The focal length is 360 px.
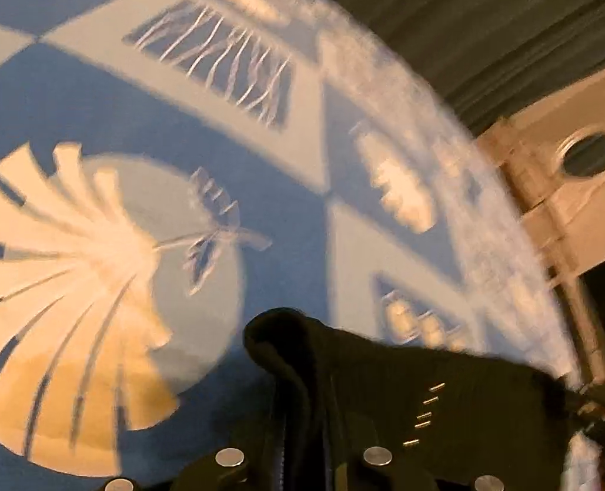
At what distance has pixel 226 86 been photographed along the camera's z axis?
9.46 inches

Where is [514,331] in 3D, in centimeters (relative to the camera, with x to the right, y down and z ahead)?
(31.2, 11.7, 45.3)

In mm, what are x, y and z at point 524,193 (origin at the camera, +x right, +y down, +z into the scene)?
(1605, -430, 2259)

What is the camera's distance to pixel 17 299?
8.6 cm

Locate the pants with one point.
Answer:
(420, 373)

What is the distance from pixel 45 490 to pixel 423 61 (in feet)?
10.10

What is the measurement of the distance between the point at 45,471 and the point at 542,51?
3528 mm

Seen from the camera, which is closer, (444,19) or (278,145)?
(278,145)

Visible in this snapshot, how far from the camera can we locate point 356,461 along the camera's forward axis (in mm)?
70

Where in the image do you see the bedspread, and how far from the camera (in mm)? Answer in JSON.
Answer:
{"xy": [67, 197], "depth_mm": 116}

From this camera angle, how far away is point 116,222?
0.13m

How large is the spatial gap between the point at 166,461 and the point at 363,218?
0.22 m

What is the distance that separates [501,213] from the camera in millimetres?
952

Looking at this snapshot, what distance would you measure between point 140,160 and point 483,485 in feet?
0.56

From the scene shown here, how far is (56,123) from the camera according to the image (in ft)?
0.42

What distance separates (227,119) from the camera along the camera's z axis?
0.22 m

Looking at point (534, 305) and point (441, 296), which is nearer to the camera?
point (441, 296)

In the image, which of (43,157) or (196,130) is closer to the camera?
(43,157)

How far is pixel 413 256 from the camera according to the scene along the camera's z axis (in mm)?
299
